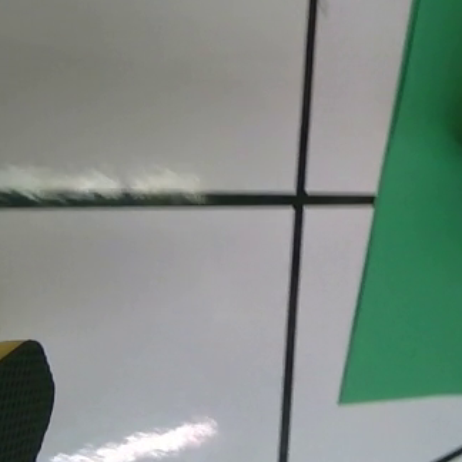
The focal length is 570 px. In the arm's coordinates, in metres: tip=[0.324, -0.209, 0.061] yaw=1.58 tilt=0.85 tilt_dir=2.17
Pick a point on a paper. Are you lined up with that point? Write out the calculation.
Paper: at (457, 203)
Spot straight below the gripper: (156, 305)
Error right in the picture ≈ 0.122 m
Error up in the picture ≈ 0.016 m
Picture right, in the arm's axes = (cos(yaw), sin(yaw)) = (cos(1.58), sin(1.58)) = (-0.009, 1.000)
Picture up, in the arm's axes = (-sin(yaw), cos(yaw)) = (-1.000, -0.009)
Move = error right * picture right + error up * picture up = 0.122 * (-0.009, 1.000) + 0.016 * (-1.000, -0.009) = (-0.017, 0.122) m
New position = tip + move = (0.324, -0.209) + (-0.017, 0.122) = (0.307, -0.087) m
Length of the move = sqrt((-0.017)^2 + 0.122^2) = 0.123 m
Lined up (within 0.02 m)? 0.123 >= 0.02, so no
